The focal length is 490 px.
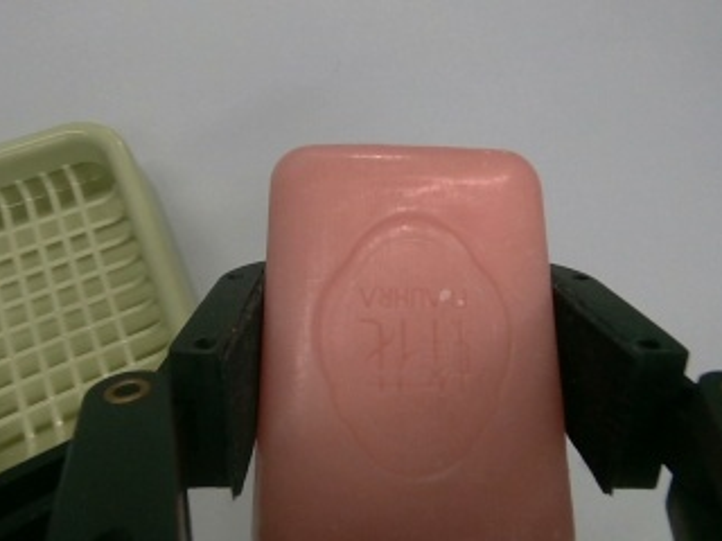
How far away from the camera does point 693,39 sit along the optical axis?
0.901 feet

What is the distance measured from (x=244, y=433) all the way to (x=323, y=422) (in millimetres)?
12

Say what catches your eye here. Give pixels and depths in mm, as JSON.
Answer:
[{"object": "pale green soap dish", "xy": [30, 305], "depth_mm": 166}]

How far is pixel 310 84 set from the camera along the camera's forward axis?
238mm

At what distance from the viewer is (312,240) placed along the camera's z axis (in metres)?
0.082

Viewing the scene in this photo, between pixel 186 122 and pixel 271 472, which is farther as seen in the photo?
pixel 186 122

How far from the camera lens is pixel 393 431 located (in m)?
0.076

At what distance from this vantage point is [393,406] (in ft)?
0.251

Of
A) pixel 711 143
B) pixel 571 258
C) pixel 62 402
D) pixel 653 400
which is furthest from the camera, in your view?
pixel 711 143

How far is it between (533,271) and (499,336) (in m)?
0.013

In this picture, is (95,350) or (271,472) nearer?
(271,472)

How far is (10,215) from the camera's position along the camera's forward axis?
18.0cm

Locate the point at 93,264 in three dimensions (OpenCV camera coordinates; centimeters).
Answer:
(-9.7, -0.2, 17.4)

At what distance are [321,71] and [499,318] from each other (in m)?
0.198

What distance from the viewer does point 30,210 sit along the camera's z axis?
0.597 feet

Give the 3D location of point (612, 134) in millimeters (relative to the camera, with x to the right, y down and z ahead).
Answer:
(123, -67, 242)

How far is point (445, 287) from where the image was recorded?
8.1cm

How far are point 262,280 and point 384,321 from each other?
0.081ft
